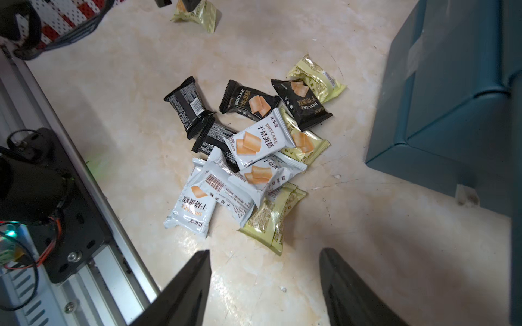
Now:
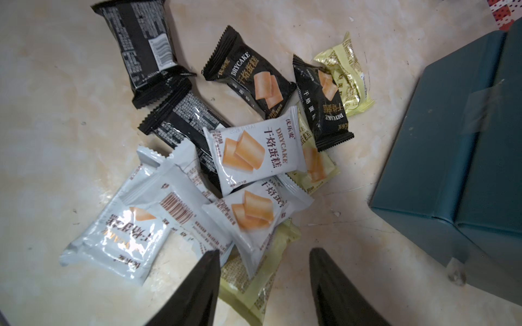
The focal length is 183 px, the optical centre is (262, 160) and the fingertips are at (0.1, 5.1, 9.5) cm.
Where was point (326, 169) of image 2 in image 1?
[314, 143]
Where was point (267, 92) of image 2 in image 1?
[259, 107]
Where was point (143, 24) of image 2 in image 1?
[186, 97]
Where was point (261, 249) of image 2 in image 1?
[262, 190]
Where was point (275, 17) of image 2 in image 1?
[259, 62]
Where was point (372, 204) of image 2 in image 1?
[366, 161]
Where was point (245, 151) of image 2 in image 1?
[248, 143]
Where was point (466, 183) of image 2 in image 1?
[409, 110]
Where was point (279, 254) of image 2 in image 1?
[284, 203]
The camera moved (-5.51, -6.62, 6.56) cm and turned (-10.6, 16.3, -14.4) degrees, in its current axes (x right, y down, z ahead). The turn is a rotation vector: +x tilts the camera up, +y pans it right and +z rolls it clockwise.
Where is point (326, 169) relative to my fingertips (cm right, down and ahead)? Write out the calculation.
Match in image 1: (314, 143)
Lens distortion: small
Without the rotation = (314, 143) rotated by (10.6, -16.3, 14.4) degrees = (268, 116)
Shift in x = 268 - 326 = -58 px
Pixels from centre = 268 - 262 = 6 px
Depth = (focal length · move right - pixels from centre · move ahead) / shift = (183 · (-5.51) - 6 · 6.56) / (-58) = (-1008.33 - 39.36) / (-58) = -1047.69 / (-58) = 18.1 cm
Right of the camera = (x - centre x) · depth / focal length = (326 - 262) · 18.1 / 183 = 6.3 cm
Down from the camera = (y - centre y) · depth / focal length = (169 - 160) · 18.1 / 183 = 0.9 cm
From the fingertips = (right, down, depth) - fingertips = (6.3, 0.9, 18.1) - (0.1, 5.1, 9.5) = (6.2, -4.2, 8.6) cm
Between the fingers? no
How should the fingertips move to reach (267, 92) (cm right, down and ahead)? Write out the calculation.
Match in image 1: (259, 107)
Lens distortion: small
Without the rotation = (259, 107) rotated by (10.6, -16.3, 14.4) degrees = (223, 59)
Shift in x = 223 - 267 = -44 px
Pixels from centre = 223 - 262 = -39 px
Depth = (focal length · move right - pixels from centre · move ahead) / shift = (183 · (-5.51) - (-39) · 6.56) / (-44) = (-1008.33 - (-255.84)) / (-44) = -752.49 / (-44) = 17.1 cm
Right of the camera ≈ 0.5 cm
Down from the camera ≈ -5.9 cm
From the fingertips = (right, down, depth) - fingertips = (0.5, -5.9, 17.1) - (0.1, 5.1, 9.5) = (0.4, -11.0, 7.6) cm
Between the fingers? no
